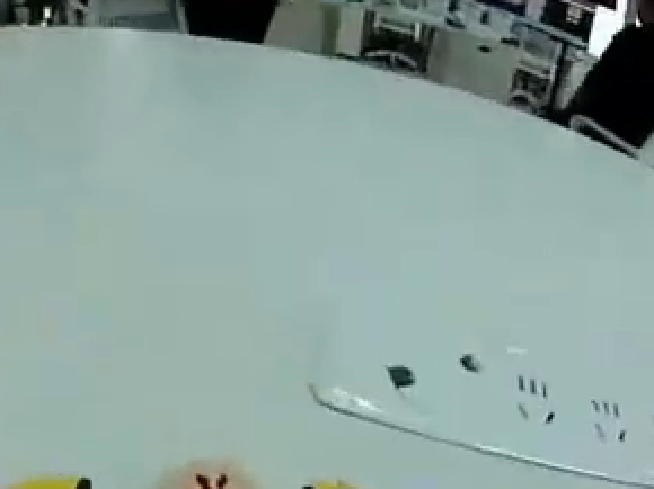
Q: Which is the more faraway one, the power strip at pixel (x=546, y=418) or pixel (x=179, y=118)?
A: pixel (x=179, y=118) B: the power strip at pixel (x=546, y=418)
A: A
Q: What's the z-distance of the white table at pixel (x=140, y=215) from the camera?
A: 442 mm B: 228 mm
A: B
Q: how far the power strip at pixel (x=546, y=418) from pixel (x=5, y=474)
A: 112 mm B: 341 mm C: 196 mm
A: C
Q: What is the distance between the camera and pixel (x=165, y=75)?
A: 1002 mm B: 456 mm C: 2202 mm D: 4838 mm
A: B
